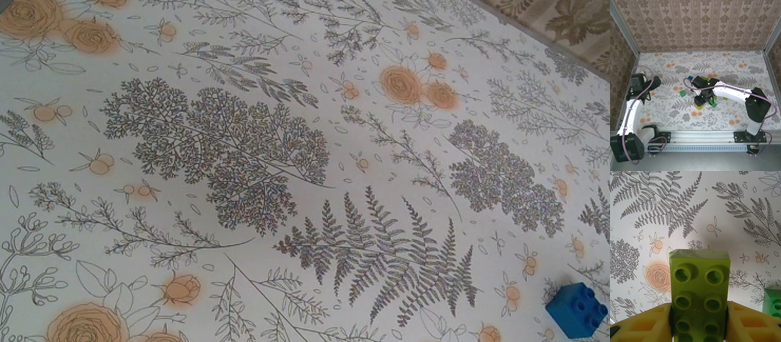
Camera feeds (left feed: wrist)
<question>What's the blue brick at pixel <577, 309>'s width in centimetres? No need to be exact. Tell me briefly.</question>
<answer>I'd estimate 4 cm.</answer>
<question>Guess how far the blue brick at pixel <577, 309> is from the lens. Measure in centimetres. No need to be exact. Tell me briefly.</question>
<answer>Maybe 32 cm.</answer>
